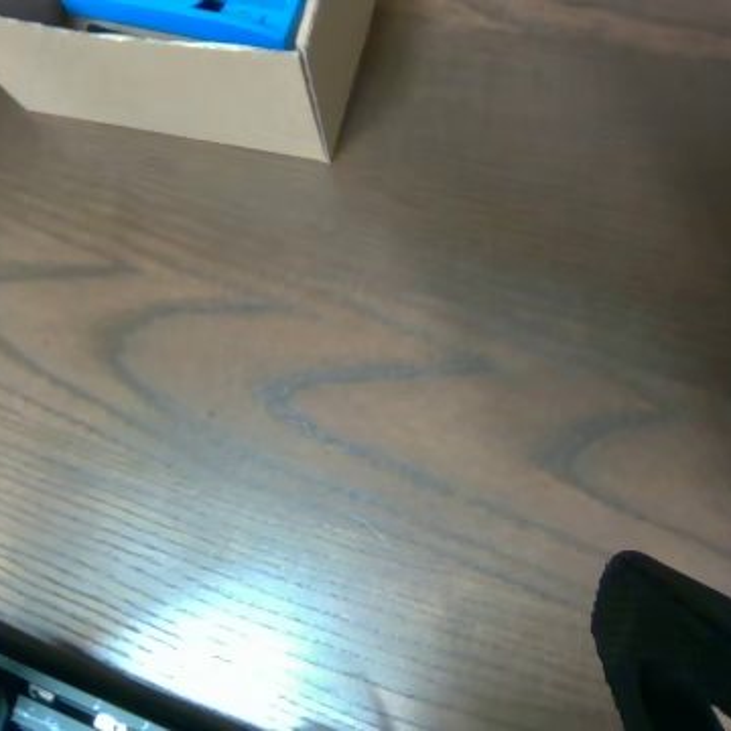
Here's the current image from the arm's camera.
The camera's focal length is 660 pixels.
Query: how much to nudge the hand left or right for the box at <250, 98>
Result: 1.4 centimetres left
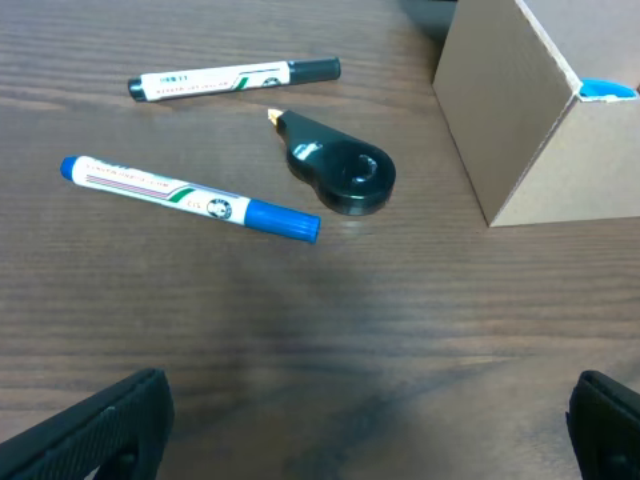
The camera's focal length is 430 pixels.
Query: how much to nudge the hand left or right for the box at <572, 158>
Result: 10.0 centimetres right
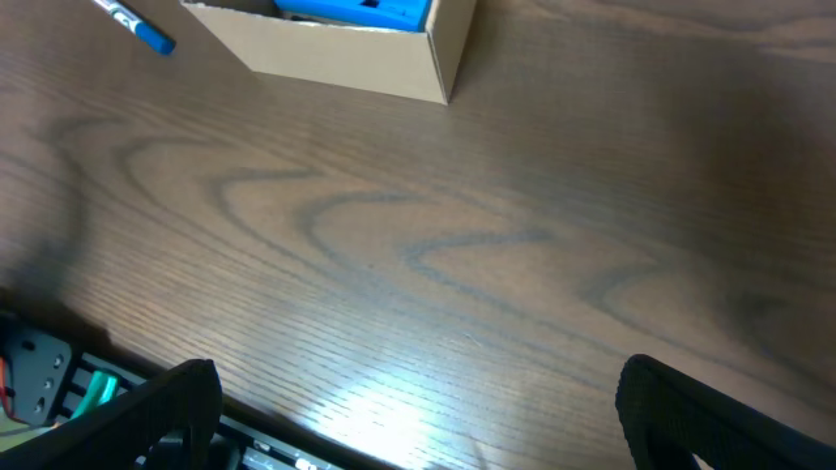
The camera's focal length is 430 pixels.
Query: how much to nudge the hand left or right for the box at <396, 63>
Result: 1.4 centimetres left
